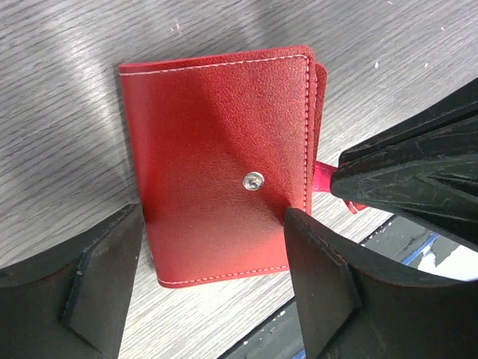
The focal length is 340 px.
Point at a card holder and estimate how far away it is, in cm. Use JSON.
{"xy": [224, 111], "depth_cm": 12.8}
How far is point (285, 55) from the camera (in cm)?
12.2
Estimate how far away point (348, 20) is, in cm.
17.9
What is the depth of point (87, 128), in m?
0.135
